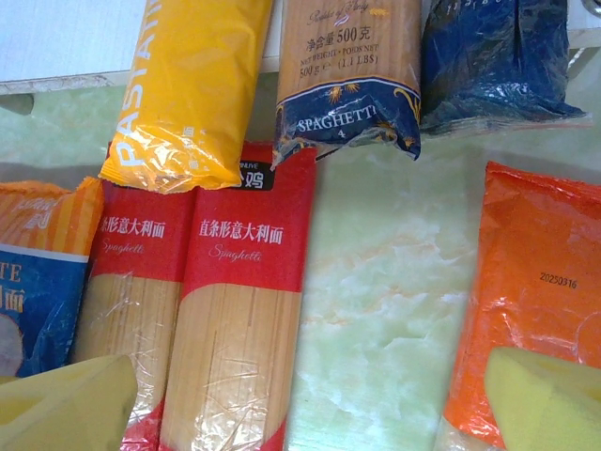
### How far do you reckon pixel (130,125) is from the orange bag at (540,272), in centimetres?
23

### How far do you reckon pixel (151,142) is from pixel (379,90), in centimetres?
12

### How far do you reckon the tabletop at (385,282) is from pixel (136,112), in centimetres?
18

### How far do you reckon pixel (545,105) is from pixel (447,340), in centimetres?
15

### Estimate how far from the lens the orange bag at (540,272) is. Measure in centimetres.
19

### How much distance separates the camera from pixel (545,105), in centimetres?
15

